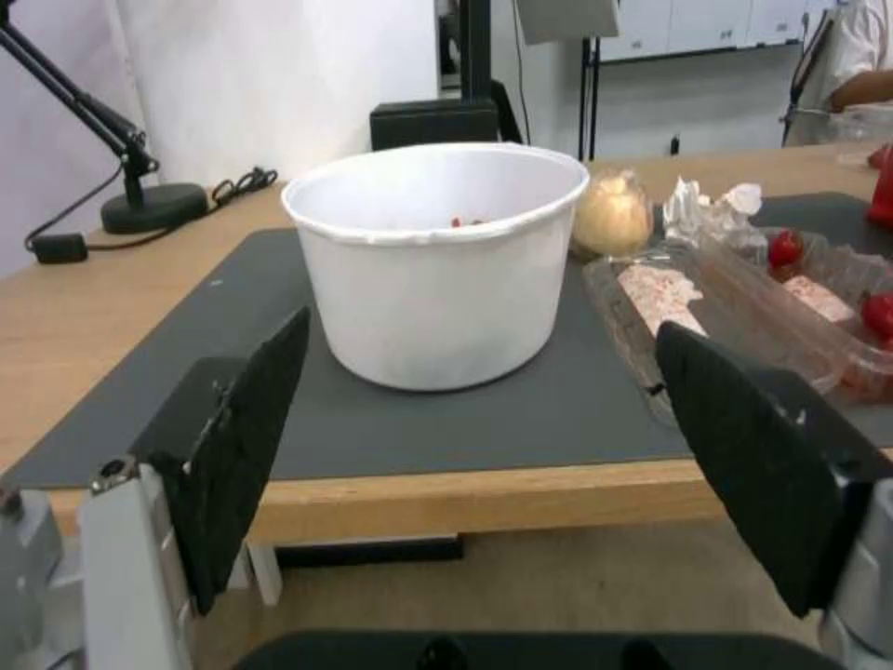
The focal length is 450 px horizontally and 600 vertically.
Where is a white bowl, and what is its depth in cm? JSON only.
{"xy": [433, 305], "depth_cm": 26.5}
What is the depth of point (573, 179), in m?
0.338
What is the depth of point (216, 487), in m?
0.081
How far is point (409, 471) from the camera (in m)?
0.254
